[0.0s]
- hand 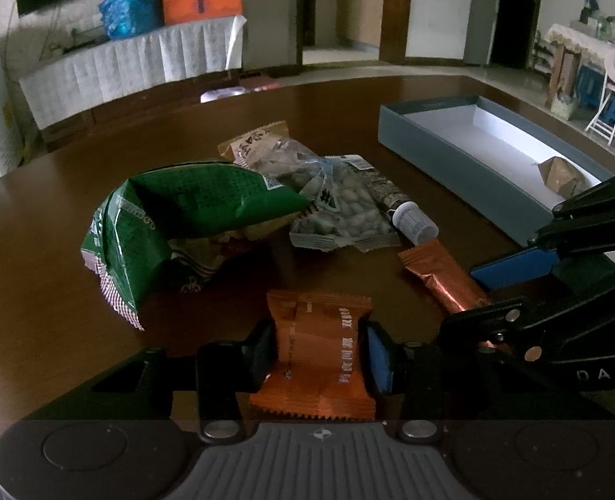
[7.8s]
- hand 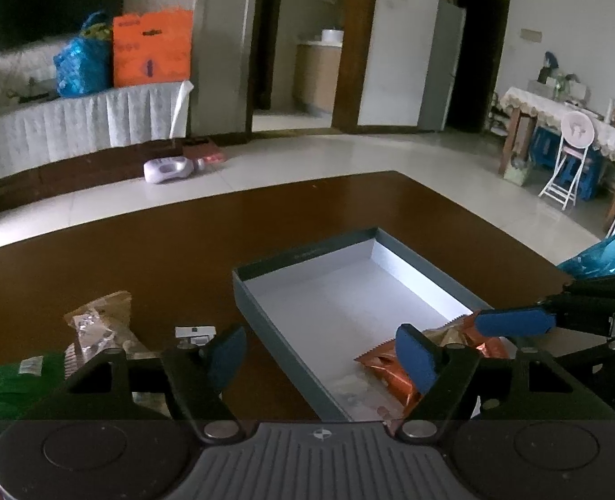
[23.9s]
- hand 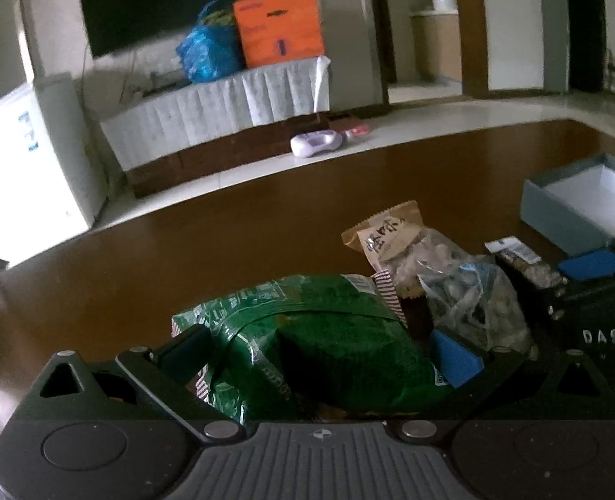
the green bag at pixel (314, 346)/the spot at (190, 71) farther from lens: spot at (190, 71)
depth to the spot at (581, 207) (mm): 254
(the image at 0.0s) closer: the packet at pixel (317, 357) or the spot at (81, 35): packet at pixel (317, 357)
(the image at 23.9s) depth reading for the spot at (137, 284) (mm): 292
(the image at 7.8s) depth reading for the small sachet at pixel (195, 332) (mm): 264
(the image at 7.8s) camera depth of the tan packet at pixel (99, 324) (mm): 216
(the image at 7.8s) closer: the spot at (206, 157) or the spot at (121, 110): spot at (121, 110)
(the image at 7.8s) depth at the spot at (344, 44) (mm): 2512
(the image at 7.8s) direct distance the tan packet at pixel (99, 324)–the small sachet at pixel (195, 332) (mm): 83
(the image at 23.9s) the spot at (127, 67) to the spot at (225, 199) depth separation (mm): 1229
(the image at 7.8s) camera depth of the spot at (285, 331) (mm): 276
